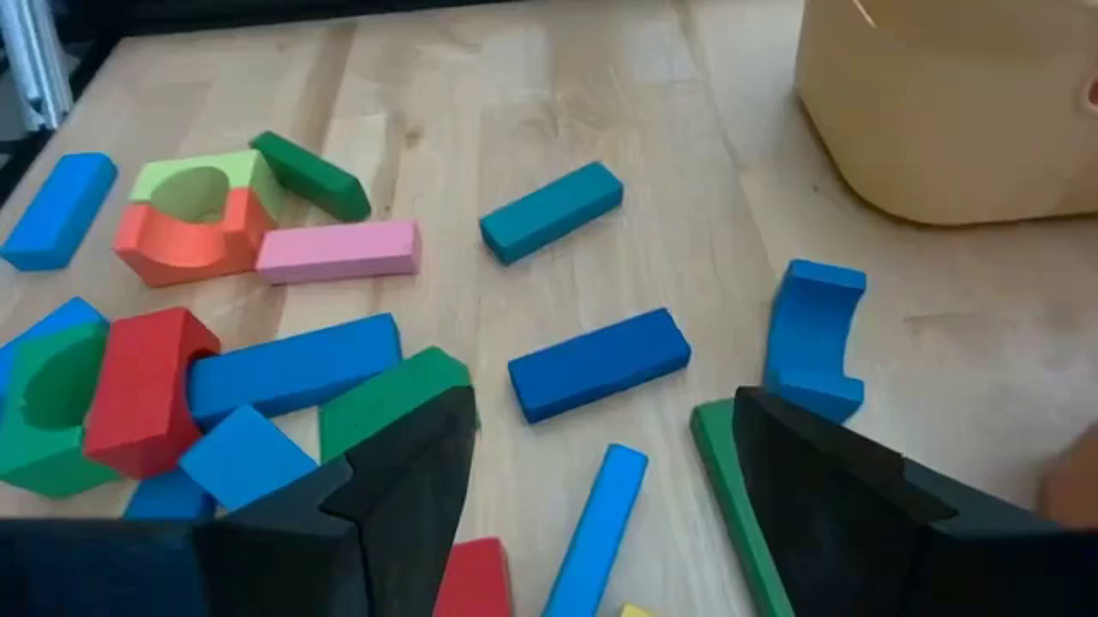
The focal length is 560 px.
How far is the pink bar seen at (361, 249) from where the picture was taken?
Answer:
0.264 meters
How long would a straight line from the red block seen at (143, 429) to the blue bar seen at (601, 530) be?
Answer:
0.168 meters
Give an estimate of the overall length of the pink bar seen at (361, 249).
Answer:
0.077 meters
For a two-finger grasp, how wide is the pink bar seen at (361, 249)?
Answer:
0.026 meters
